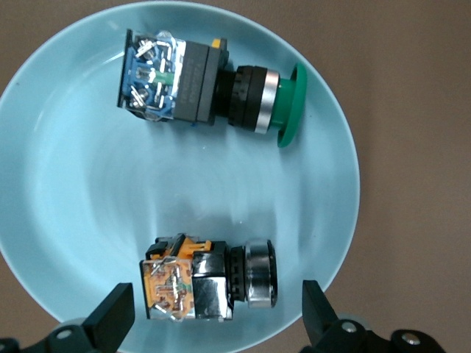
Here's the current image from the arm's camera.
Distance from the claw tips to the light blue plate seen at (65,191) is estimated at 102 mm.
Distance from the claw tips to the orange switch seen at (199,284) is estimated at 29 mm.
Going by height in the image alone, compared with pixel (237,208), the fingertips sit lower.
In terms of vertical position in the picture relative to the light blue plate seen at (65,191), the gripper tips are further down.
